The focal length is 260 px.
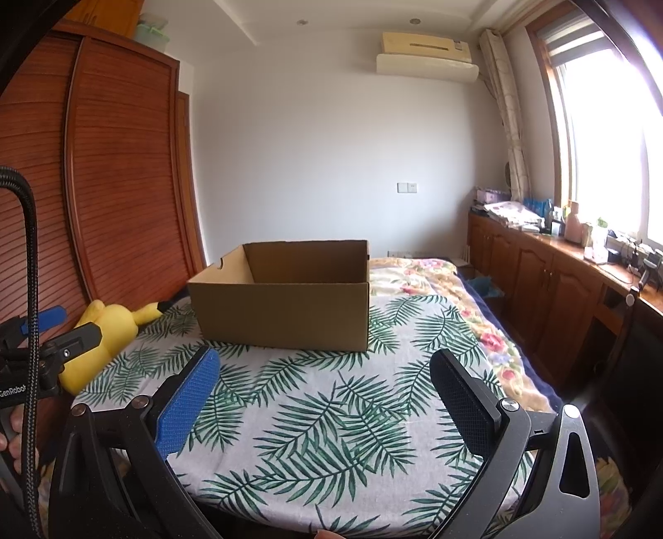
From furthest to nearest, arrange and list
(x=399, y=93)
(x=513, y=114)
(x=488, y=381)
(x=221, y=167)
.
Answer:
(x=221, y=167)
(x=399, y=93)
(x=513, y=114)
(x=488, y=381)

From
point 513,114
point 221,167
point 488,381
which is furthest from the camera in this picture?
point 221,167

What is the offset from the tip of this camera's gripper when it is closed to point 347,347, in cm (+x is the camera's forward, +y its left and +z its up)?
(26.5, -3.6, -7.9)

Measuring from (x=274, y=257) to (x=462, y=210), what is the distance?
6.589 ft

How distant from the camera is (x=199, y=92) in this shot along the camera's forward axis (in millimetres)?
1785

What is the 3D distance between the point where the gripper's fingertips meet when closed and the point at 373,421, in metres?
0.204

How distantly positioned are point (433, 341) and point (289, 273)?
1.191 ft

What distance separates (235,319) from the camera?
0.405m

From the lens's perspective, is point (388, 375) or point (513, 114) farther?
point (513, 114)

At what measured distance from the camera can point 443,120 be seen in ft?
5.662

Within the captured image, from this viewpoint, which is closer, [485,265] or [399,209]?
[485,265]

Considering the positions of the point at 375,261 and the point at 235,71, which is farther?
the point at 235,71

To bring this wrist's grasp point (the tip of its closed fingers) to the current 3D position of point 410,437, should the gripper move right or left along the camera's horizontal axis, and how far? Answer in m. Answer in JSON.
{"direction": "right", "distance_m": 0.096}

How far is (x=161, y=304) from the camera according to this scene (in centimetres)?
77.6

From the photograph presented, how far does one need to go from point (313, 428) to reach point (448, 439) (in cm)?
16.0

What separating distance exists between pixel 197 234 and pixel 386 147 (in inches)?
74.37

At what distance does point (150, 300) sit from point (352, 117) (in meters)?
1.952

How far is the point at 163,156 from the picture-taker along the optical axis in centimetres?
104.3

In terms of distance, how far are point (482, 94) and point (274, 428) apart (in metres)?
2.683

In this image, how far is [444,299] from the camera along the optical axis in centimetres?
52.6

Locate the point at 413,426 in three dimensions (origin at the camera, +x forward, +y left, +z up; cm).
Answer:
(25.1, -10.5, -17.8)

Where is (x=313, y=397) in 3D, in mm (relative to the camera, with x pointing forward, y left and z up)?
(313, 15, -163)

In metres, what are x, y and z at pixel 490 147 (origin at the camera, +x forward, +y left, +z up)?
(1.734, -1.497, 1.149)

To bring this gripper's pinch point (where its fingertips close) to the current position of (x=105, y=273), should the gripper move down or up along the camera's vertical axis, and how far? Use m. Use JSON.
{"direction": "up", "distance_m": 0.044}

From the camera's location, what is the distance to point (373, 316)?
49.1 centimetres

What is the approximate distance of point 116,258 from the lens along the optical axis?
2.591 feet

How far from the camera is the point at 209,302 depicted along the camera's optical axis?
39.9 cm
